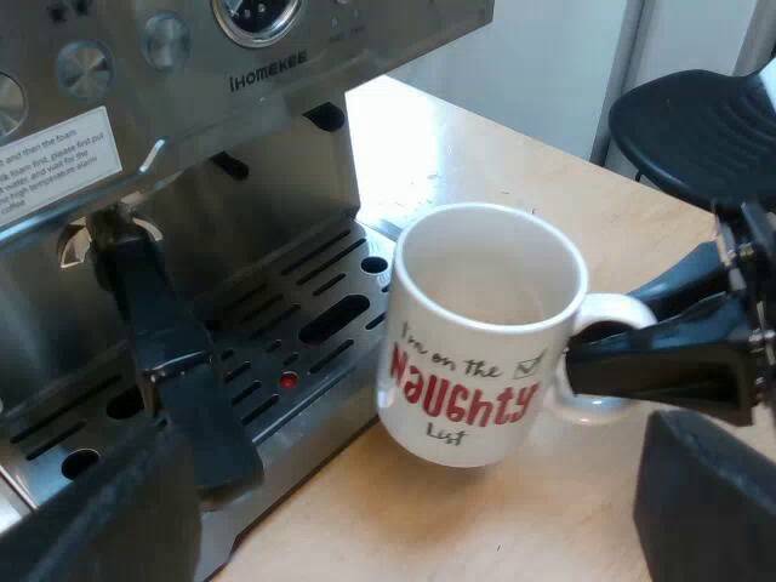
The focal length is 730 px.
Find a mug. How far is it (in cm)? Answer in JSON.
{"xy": [479, 334], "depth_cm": 28.2}
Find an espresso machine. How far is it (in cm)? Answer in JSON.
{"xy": [243, 109], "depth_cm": 28.2}
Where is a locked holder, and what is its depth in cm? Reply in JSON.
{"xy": [164, 352], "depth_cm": 24.1}
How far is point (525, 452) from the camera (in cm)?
45.7
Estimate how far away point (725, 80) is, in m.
1.268
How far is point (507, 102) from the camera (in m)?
1.492
